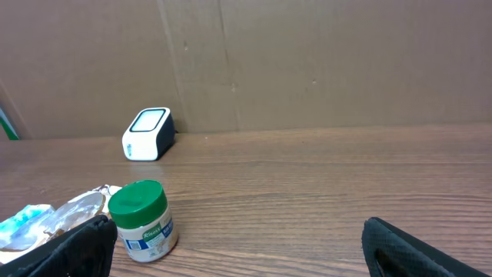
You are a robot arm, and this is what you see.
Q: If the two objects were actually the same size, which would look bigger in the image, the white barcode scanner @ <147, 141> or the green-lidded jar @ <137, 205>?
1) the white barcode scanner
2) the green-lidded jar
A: 2) the green-lidded jar
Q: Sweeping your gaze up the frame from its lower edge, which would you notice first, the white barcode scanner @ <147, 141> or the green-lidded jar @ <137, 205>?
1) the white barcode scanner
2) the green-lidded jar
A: 2) the green-lidded jar
